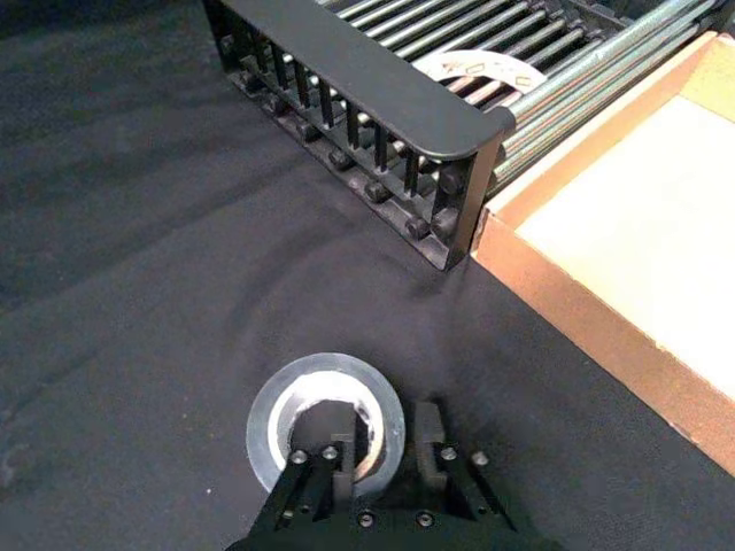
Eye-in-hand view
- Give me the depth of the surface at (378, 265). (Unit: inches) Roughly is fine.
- Close to 9in.
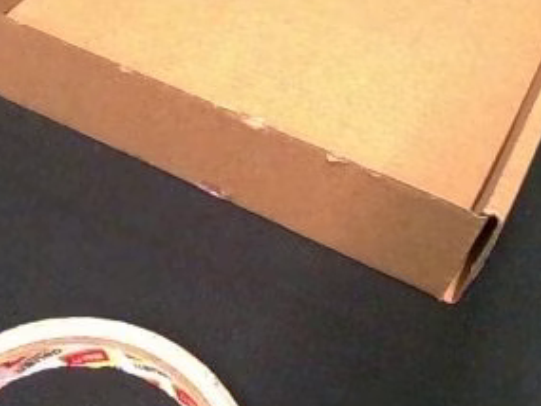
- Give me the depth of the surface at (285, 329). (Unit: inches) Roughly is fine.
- Close to 8in.
